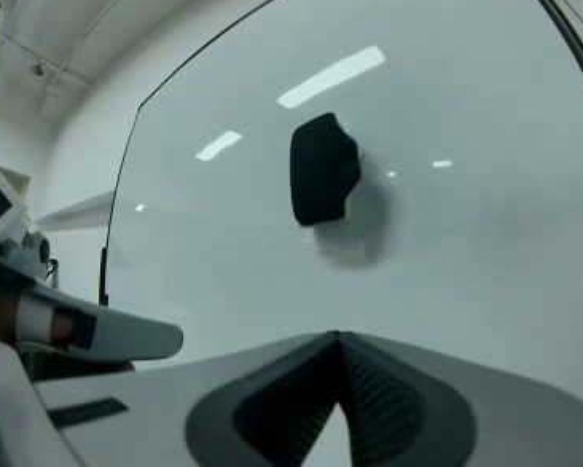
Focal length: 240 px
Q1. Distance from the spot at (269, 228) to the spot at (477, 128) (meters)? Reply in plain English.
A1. The direct distance between the spot at (477, 128) and the spot at (269, 228) works out to 0.246 meters.

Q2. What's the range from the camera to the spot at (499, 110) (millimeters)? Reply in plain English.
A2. From the viewpoint of this photo, the spot at (499, 110) is 146 millimeters away.

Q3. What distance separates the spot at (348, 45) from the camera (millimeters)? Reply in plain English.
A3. The range from the camera to the spot at (348, 45) is 262 millimeters.

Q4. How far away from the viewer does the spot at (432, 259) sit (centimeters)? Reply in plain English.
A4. The spot at (432, 259) lies at roughly 17.6 centimeters from the camera.

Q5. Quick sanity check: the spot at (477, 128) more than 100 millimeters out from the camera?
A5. yes

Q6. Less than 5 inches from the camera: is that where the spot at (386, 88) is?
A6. no

